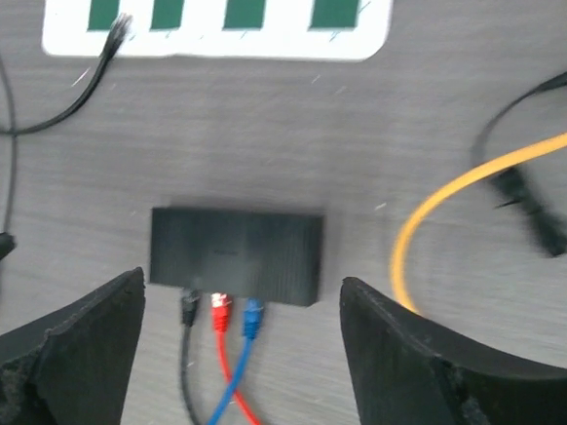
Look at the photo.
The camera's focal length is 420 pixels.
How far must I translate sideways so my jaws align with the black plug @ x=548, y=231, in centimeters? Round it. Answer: The side-to-side move that centers the gripper on the black plug @ x=548, y=231 is 18 cm to the right.
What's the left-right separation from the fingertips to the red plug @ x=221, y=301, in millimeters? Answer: To be in line with the red plug @ x=221, y=301, the fingertips should slide 17 mm to the left.
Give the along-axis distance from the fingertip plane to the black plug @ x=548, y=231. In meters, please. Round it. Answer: In the gripper's forward direction, the gap from the tips to the black plug @ x=548, y=231 measures 0.08 m.
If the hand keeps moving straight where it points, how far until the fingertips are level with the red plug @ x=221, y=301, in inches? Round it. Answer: Moving straight along its axis, the tool tip reaches the level of the red plug @ x=221, y=301 after 4 in.
